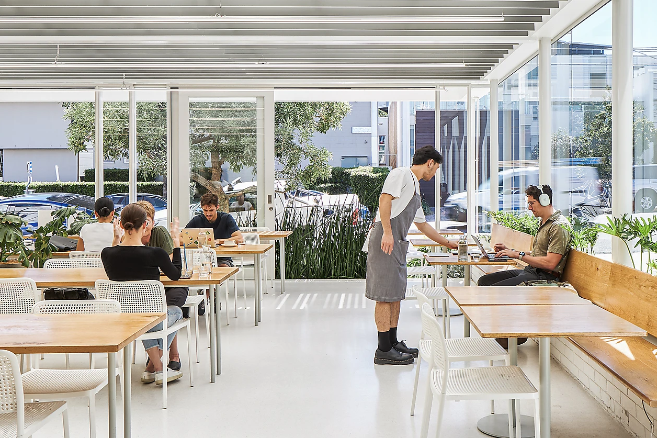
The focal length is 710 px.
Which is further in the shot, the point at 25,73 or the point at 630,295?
the point at 25,73

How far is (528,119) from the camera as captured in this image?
8051 millimetres

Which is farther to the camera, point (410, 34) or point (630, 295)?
point (410, 34)

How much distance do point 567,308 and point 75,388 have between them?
8.08ft

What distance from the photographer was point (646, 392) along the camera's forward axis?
3078mm

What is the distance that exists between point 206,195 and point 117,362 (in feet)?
10.3

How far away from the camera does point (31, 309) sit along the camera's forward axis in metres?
4.22

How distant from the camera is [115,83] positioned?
10634mm

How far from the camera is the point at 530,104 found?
26.3 feet

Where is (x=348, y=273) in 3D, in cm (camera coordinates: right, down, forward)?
(31, 82, 1059)

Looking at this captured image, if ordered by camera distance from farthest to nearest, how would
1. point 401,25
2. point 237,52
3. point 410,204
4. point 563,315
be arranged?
point 237,52 → point 401,25 → point 410,204 → point 563,315

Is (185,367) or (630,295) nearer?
(630,295)

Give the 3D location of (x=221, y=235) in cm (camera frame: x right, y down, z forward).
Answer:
(-119, 19, 800)

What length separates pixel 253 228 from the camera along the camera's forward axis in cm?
1009

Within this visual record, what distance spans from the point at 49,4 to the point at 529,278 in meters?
4.78

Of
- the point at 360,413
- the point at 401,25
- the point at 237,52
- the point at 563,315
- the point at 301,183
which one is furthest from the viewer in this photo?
the point at 301,183

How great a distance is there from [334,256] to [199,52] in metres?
3.67

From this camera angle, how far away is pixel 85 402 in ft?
15.4

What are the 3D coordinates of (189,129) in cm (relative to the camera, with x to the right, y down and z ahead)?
(-200, -129, 1027)

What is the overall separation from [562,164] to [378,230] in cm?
248

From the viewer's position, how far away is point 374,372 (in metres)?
5.33

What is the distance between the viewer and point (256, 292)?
7280mm

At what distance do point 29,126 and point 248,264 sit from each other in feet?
66.0
